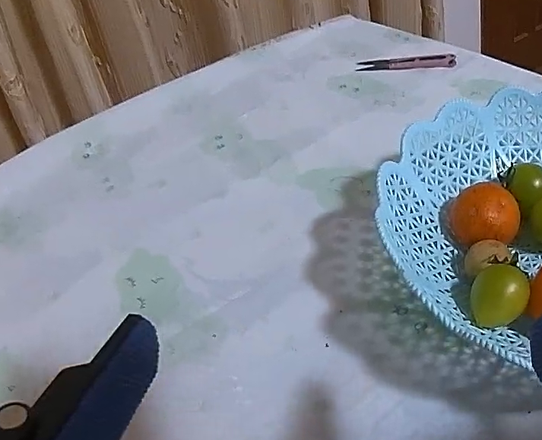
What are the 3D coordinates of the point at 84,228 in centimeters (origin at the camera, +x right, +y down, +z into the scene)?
(-15.1, 0.9, 35.7)

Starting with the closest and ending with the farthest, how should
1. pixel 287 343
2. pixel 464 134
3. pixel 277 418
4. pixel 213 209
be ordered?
pixel 277 418
pixel 287 343
pixel 464 134
pixel 213 209

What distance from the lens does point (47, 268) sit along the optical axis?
0.331 metres

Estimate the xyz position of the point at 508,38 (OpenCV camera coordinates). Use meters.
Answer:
(0.943, -0.732, 1.609)

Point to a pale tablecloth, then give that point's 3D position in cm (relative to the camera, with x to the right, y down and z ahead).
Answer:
(198, 199), at (-5.5, -1.5, 35.1)

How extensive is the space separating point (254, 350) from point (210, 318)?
0.120 ft

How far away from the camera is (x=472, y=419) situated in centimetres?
18.2

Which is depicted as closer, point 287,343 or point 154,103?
point 287,343

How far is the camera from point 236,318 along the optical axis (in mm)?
261

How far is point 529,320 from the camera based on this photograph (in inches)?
7.85

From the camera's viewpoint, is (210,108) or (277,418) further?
(210,108)

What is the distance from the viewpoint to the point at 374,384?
210 mm

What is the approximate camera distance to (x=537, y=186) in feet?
0.769

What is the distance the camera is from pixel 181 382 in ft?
0.774

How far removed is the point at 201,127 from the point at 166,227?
0.447ft

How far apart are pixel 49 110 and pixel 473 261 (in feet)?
2.583

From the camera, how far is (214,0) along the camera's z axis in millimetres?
801

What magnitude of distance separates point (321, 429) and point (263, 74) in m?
0.389
